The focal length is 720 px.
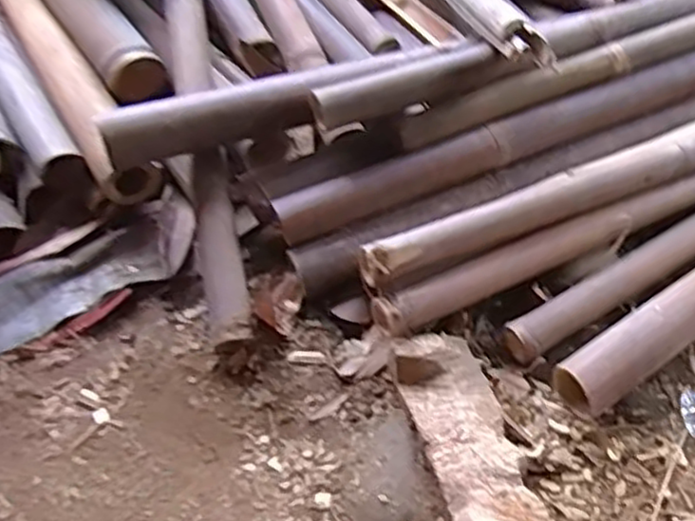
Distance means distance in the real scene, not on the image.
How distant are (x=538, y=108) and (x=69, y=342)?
2.289 feet

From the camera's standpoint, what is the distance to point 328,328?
0.95 metres

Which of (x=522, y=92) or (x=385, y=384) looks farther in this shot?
(x=522, y=92)

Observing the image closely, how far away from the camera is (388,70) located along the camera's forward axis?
1.01 meters

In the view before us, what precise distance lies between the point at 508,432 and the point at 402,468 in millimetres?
129

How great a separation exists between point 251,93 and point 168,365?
35.6cm

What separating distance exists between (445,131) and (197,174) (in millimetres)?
336

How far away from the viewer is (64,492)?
2.822 ft

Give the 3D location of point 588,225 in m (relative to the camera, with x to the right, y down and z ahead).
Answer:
(0.321, -0.047, 0.923)

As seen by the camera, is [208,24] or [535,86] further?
[208,24]

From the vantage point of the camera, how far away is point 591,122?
1058mm

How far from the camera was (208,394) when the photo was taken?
35.79 inches

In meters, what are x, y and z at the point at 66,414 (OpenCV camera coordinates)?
(-0.315, 0.177, 0.922)

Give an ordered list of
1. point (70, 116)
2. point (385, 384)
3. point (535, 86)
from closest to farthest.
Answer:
point (385, 384)
point (535, 86)
point (70, 116)

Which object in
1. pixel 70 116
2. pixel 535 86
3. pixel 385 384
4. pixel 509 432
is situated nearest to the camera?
pixel 509 432

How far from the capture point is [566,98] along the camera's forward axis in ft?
3.40

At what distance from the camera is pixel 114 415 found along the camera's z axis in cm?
91.0

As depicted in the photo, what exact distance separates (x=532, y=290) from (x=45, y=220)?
0.67 meters

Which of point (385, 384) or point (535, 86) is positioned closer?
point (385, 384)

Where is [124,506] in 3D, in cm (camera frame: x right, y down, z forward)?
(-22.9, 26.1, 83.8)

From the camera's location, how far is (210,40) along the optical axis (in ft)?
3.84

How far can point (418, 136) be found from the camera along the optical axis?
39.06 inches

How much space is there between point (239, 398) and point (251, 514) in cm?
14.3
